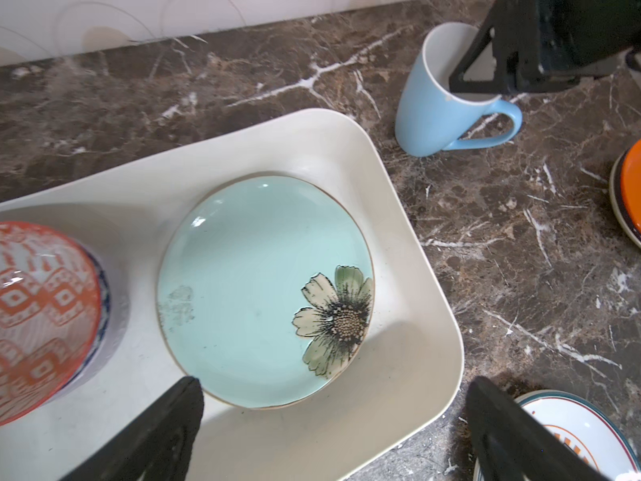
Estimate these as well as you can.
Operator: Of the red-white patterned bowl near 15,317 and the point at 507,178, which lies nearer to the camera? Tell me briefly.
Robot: The red-white patterned bowl near 15,317 is nearer the lens.
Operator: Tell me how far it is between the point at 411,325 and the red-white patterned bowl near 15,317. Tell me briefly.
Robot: Straight line: 315 mm.
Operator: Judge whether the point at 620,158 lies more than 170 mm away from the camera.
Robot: Yep
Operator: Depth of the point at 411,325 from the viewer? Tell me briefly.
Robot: The depth is 277 mm.
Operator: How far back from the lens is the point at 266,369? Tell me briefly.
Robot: I'd estimate 246 mm.
